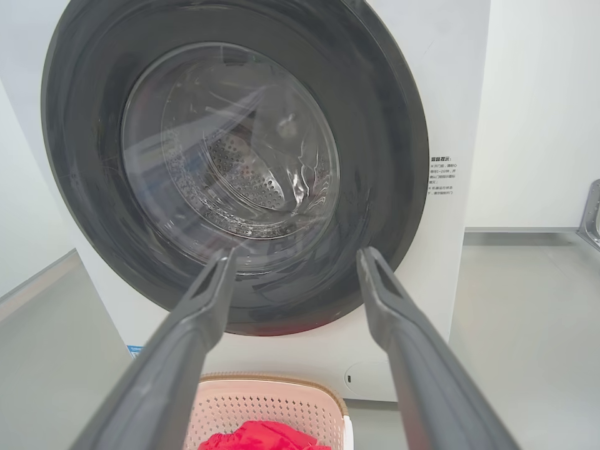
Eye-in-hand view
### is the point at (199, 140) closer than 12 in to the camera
nope

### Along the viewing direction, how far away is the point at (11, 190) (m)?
0.879 m

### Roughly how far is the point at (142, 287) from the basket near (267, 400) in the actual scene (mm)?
273 mm

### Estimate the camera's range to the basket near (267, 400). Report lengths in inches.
19.0 in

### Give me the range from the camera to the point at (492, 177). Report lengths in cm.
91.9 cm

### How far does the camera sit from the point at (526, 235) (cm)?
109.1 cm

